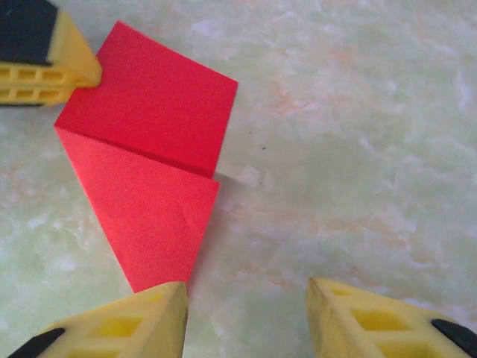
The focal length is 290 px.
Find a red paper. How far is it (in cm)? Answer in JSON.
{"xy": [141, 136], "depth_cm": 18.8}
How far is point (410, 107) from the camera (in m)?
0.23
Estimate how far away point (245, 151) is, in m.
0.21
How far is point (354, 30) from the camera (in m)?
0.27
